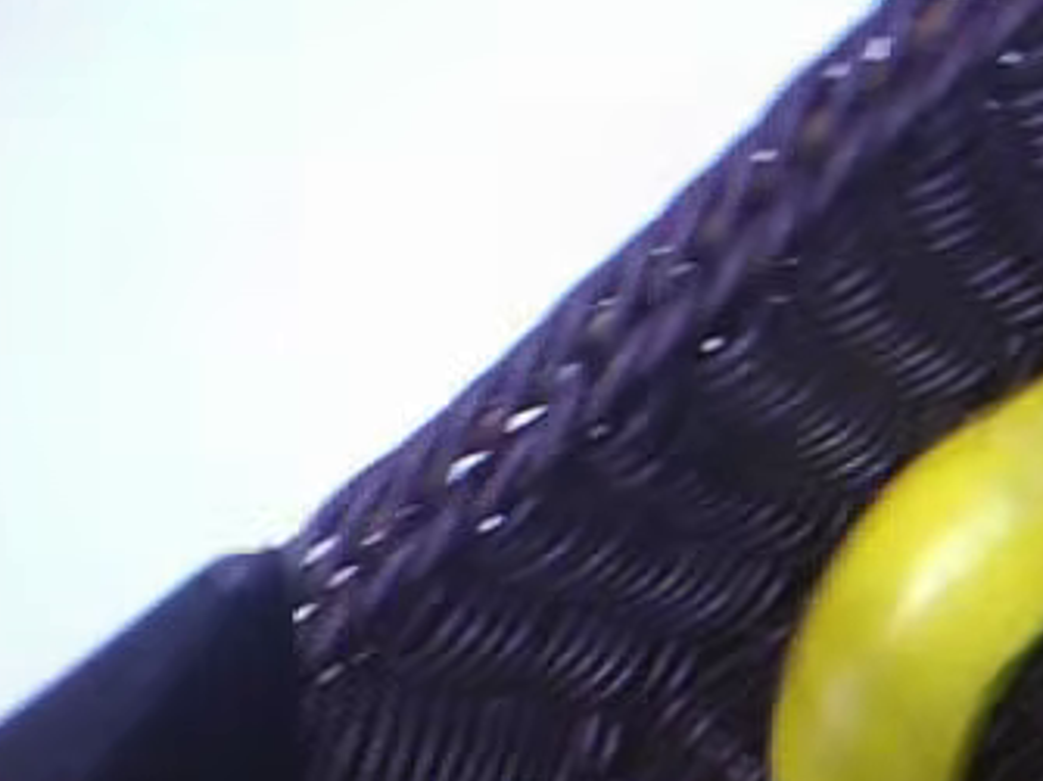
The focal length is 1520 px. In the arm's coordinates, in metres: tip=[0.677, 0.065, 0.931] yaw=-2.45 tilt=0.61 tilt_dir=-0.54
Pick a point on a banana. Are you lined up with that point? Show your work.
Banana: pixel (991, 552)
Where the gripper would land, going straight down: (901, 632)
Gap right in the picture ≈ 0.014 m
Gap up in the picture ≈ 0.013 m
Picture right, in the arm's axes = (cos(yaw), sin(yaw)) = (cos(-2.45), sin(-2.45)) = (-0.770, -0.638)
Picture up, in the arm's axes = (-sin(yaw), cos(yaw)) = (0.638, -0.770)
Move = gap right × picture right + gap up × picture up = 0.014 × (-0.770, -0.638) + 0.013 × (0.638, -0.770) = (-0.002, -0.019) m
Target = tip + move = (0.677, 0.065) + (-0.002, -0.019) = (0.675, 0.046) m
Distance to move = √((-0.002)² + (-0.019)²) = 0.019 m
Lined up (within 0.02 m)? 0.019 < 0.02, so yes
